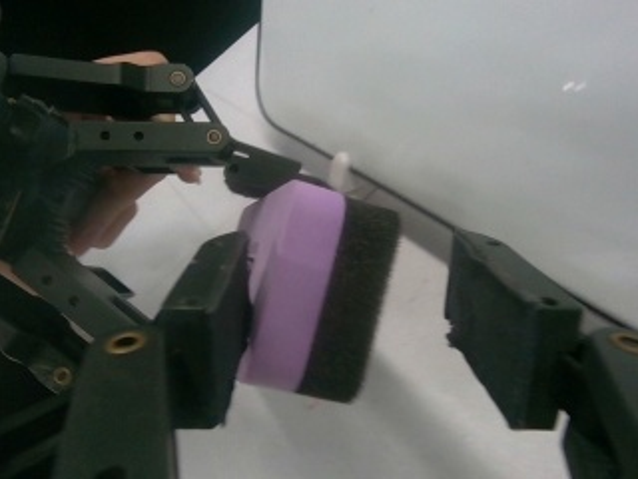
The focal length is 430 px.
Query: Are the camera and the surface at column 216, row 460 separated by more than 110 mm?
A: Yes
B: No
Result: A
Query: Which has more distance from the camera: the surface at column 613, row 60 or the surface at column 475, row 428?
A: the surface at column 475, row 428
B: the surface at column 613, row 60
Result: A
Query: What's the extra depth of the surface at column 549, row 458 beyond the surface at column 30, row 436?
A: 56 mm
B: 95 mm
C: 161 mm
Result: B
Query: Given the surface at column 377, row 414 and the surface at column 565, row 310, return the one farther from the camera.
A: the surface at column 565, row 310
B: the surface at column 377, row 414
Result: B
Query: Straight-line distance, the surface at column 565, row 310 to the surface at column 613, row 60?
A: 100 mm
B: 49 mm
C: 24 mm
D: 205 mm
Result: A
